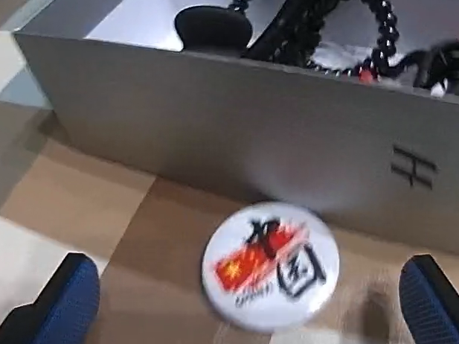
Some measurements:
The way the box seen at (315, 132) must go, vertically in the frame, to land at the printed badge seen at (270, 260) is down.
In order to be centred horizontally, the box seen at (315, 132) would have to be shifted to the left.
